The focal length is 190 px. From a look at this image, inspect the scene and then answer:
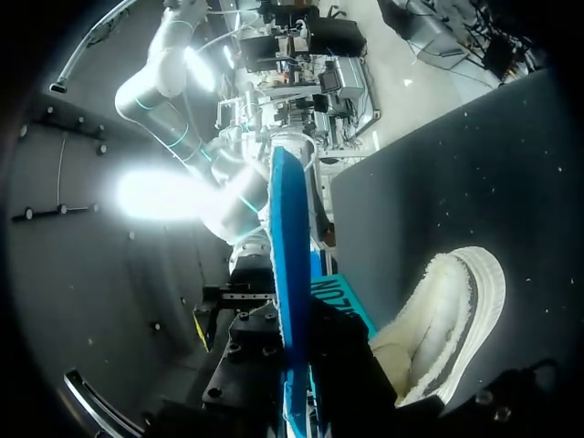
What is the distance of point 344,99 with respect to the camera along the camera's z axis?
165.5cm

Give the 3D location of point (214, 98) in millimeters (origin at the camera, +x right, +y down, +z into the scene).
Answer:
(-2077, -3191, 3883)

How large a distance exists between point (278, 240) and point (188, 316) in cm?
383.7

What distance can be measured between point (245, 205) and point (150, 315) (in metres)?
2.94

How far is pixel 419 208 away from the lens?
0.20 metres

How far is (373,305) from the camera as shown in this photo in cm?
37.8

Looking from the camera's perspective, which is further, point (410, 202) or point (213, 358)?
point (213, 358)

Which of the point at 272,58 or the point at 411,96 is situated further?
the point at 272,58

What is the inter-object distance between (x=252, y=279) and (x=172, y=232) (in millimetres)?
3357

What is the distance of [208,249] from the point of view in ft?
12.96

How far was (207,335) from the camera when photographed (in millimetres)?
142

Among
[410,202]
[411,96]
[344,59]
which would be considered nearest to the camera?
[410,202]

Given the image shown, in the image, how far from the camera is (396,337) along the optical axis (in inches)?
5.80

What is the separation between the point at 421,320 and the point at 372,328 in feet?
0.86

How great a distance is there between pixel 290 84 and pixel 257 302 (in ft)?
6.68

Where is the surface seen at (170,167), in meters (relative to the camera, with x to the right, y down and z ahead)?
(-2.287, -1.004, 2.875)

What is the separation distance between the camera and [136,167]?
80.07 inches

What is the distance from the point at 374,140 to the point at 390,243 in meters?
1.52

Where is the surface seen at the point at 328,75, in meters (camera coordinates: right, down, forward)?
(0.291, -1.302, 1.327)

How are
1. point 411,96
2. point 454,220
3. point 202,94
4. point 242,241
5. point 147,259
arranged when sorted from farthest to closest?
point 202,94, point 147,259, point 411,96, point 242,241, point 454,220

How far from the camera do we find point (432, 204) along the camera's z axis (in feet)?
0.57

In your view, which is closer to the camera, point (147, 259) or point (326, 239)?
point (326, 239)

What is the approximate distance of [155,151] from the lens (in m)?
2.45
